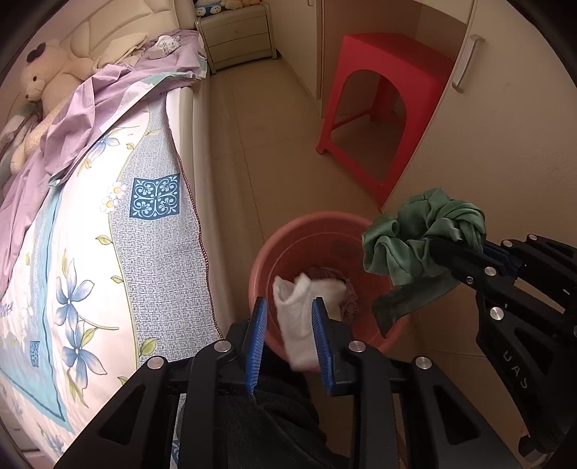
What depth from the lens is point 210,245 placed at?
1.438ft

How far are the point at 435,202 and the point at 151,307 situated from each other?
35.3 centimetres

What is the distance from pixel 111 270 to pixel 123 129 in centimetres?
35.3

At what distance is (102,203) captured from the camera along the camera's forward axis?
0.290 m

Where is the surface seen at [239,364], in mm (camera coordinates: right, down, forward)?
(-18, 42, 71)

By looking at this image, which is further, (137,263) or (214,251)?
(214,251)

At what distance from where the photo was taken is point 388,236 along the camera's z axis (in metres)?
0.141

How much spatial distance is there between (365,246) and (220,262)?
1.349 ft

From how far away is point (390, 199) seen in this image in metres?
0.493

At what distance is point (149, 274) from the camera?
11.49 inches

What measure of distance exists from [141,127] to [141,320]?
16.83 inches

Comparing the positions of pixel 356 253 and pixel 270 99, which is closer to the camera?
pixel 356 253

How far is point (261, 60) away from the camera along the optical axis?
1.056m

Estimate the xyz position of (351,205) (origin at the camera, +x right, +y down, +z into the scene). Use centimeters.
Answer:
(20.3, -14.1, 68.9)

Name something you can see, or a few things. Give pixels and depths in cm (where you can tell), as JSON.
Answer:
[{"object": "bed", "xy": [144, 224], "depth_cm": 31.6}, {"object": "red basin", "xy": [267, 260], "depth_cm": 36.0}, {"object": "red stool", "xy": [393, 83], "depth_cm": 33.2}, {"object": "white cloth", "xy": [301, 318]}]

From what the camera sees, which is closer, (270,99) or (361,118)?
(361,118)

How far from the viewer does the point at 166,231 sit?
0.319 m

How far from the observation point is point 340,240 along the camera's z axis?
0.433 metres
